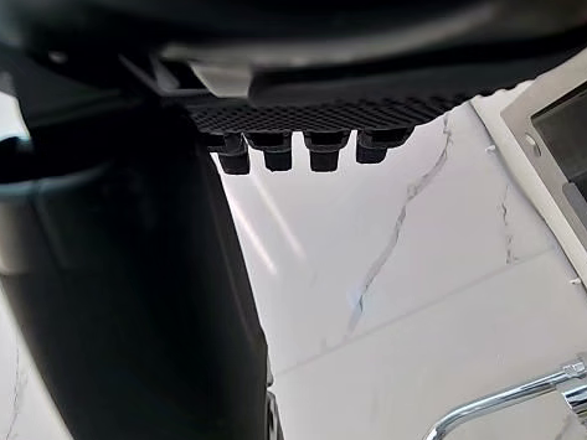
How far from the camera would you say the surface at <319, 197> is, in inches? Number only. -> 22.5
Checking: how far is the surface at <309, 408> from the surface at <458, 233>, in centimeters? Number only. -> 35.2
